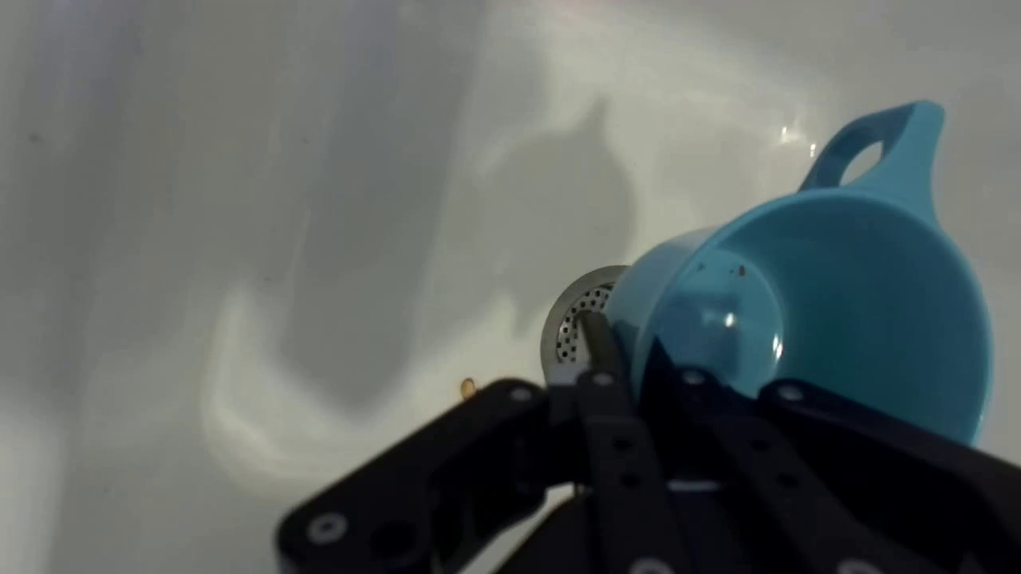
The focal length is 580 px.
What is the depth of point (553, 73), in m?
0.364
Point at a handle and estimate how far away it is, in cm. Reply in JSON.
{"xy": [884, 178], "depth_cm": 14.7}
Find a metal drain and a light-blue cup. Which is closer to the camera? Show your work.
Metal drain: at (586, 293), depth ≈ 40.5 cm
Light-blue cup: at (820, 293), depth ≈ 18.8 cm
Comparison: 18.8 < 40.5
Closer to the camera: light-blue cup
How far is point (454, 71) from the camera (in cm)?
34.5
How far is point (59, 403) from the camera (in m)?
0.311
